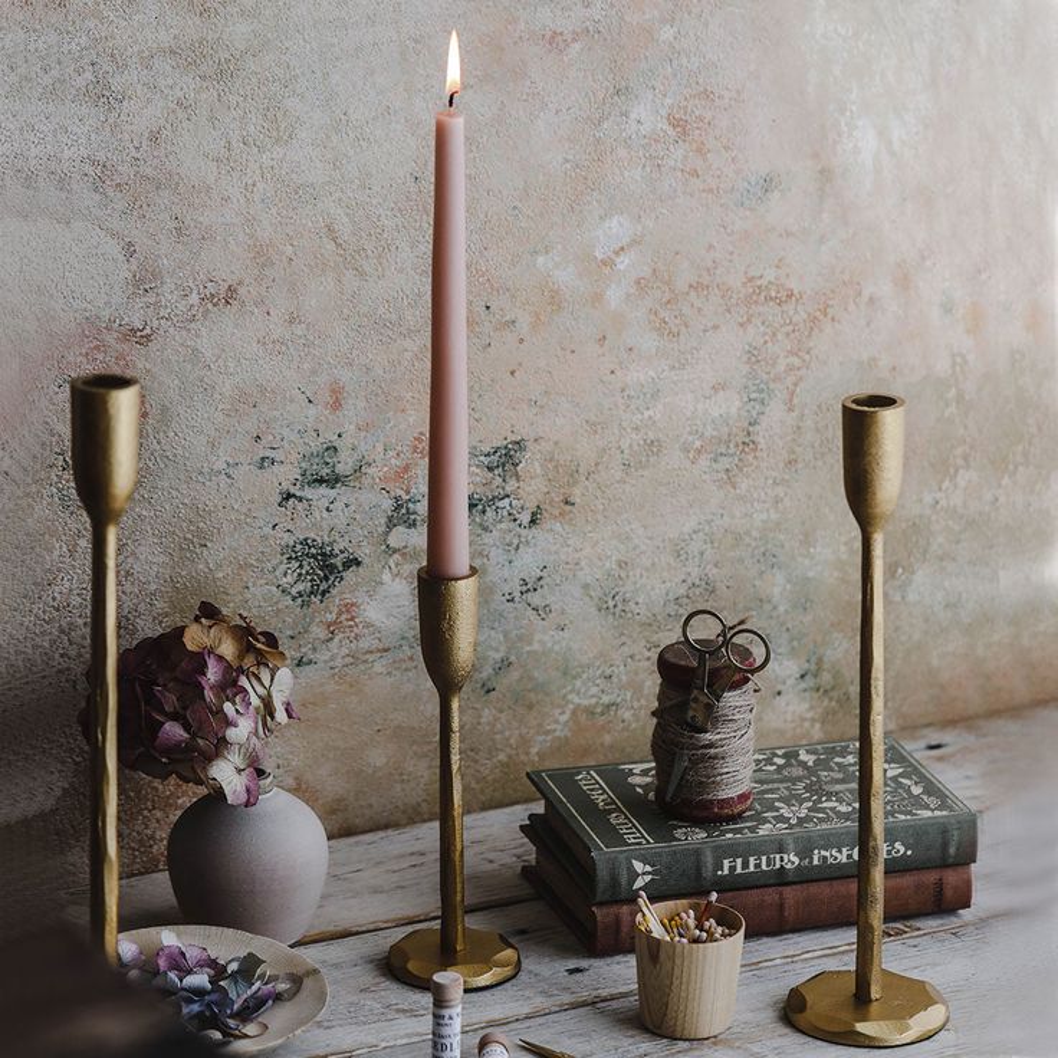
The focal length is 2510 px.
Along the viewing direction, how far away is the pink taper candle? 135 cm.
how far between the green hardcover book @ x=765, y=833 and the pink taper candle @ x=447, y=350 35 cm.
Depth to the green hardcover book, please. 147 cm.
